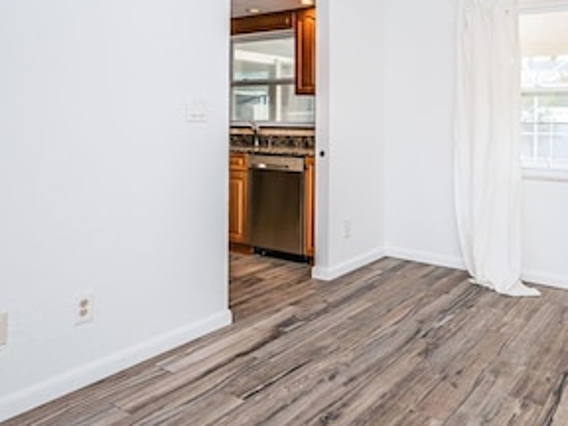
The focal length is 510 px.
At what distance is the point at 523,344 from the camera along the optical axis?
2.59 metres

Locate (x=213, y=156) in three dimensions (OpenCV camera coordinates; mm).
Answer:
(-352, -322, 2917)

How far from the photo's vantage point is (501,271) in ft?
11.2

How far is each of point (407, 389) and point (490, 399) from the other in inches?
13.9

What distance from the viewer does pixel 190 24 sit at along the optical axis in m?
2.70

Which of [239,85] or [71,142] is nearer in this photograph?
[71,142]

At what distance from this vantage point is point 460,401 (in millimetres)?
2119

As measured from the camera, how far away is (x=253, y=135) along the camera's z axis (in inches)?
185

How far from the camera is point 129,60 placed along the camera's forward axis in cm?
250

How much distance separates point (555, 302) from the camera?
3.12 metres

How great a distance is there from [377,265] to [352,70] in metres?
1.57

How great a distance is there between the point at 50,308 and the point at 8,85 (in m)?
0.92

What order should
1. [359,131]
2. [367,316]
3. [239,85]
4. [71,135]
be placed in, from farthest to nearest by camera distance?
[239,85] > [359,131] > [367,316] > [71,135]

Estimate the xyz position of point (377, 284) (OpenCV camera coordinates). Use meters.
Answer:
(0.70, 0.50, 3.63)

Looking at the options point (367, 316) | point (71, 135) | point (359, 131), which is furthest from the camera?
point (359, 131)

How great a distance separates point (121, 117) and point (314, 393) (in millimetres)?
1514

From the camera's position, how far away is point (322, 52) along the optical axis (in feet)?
11.9

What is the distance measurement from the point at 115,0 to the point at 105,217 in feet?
3.24

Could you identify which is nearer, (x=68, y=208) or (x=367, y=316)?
(x=68, y=208)

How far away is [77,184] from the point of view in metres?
2.41

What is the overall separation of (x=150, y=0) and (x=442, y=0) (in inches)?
90.0

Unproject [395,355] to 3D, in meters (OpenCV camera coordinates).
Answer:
(0.58, 0.71, 2.56)

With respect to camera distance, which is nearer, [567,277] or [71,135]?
[71,135]
